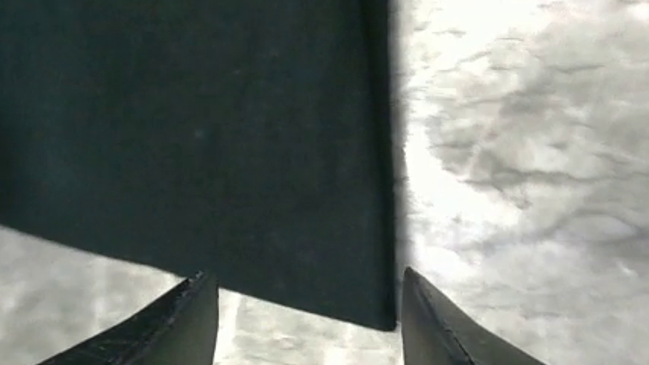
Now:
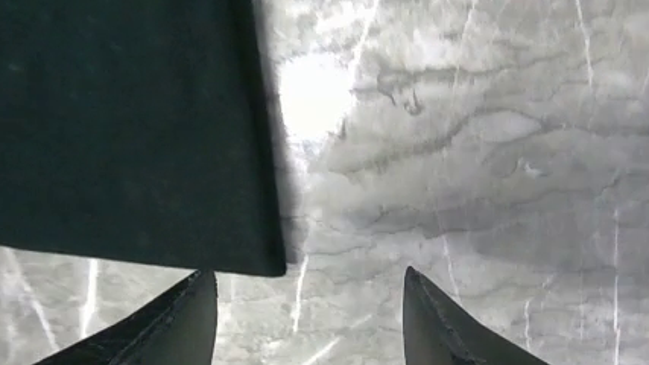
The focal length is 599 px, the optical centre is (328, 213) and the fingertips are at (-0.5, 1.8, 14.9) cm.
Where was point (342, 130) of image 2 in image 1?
[457, 214]
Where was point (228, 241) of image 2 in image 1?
[348, 294]
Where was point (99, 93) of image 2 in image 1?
[260, 162]
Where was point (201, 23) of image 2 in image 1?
[347, 116]
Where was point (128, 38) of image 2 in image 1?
[288, 122]
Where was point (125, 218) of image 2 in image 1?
[267, 263]
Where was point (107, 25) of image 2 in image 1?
[273, 110]
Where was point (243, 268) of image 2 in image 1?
[358, 319]
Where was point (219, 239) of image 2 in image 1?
[340, 291]
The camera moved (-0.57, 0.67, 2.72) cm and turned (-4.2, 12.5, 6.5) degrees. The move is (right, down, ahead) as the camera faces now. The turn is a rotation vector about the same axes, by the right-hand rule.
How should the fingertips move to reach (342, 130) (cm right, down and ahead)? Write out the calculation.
In image 1: (457, 214)
Lens distortion: small
With the camera's turn undone = (457, 214) rotated by (4.2, -12.5, -6.5) degrees = (322, 163)
Disparity in y = 163 - 130 = 33 px
Pixels from centre = 163 - 213 = -50 px
Depth = (focal length × move down - pixels from centre × move ahead) / disparity = (599 × 0.67 - (-50) × 2.72) / 33 = (401.33 - (-136)) / 33 = 537.33 / 33 = 16.3 cm
Right of the camera = (x - centre x) × depth / focal length = (342 - 328) × 16.3 / 599 = 0.4 cm
Down from the camera = (y - centre y) × depth / focal length = (130 - 213) × 16.3 / 599 = -2.3 cm
Offset = (right, down, depth) - fingertips = (0.4, -2.3, 16.3) - (-0.5, 1.8, 14.9) = (0.9, -4.1, 1.4) cm
Between the fingers? no
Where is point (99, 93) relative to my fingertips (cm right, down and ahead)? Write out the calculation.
In image 1: (260, 162)
Lens distortion: small
With the camera's turn undone = (260, 162) rotated by (4.2, -12.5, -6.5) degrees = (113, 130)
Disparity in y = 130 - 93 = 37 px
Pixels from centre = 130 - 213 = -83 px
Depth = (focal length × move down - pixels from centre × move ahead) / disparity = (599 × 0.67 - (-83) × 2.72) / 37 = (401.33 - (-225.76)) / 37 = 627.09 / 37 = 16.9 cm
Right of the camera = (x - centre x) × depth / focal length = (99 - 328) × 16.9 / 599 = -6.5 cm
Down from the camera = (y - centre y) × depth / focal length = (93 - 213) × 16.9 / 599 = -3.4 cm
Offset = (right, down, depth) - fingertips = (-6.5, -3.4, 16.9) - (-0.5, 1.8, 14.9) = (-6.0, -5.2, 2.0) cm
Between the fingers? no
